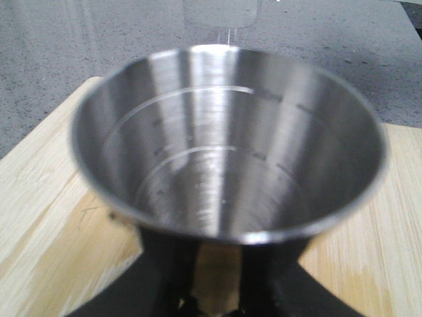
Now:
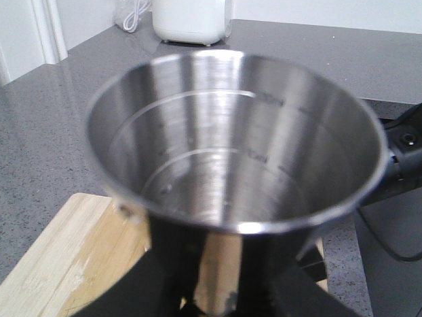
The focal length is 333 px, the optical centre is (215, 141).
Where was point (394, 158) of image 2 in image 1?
out of view
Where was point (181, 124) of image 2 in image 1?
moved
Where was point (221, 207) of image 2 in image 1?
moved
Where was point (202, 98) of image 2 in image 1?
moved
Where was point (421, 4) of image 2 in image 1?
out of view
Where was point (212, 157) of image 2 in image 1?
moved
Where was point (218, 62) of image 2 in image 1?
moved
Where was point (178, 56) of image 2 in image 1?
moved
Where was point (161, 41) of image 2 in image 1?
out of view
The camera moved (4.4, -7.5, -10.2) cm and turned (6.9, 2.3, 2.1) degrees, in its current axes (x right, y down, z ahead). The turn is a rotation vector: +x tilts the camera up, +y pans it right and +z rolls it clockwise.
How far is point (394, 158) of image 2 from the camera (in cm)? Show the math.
Match in image 1: out of view, so can't triangulate
Depth by eye ≈ 27.6 cm
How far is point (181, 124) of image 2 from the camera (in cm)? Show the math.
Match in image 1: it moved, so can't triangulate
Depth by eye ≈ 11.1 cm
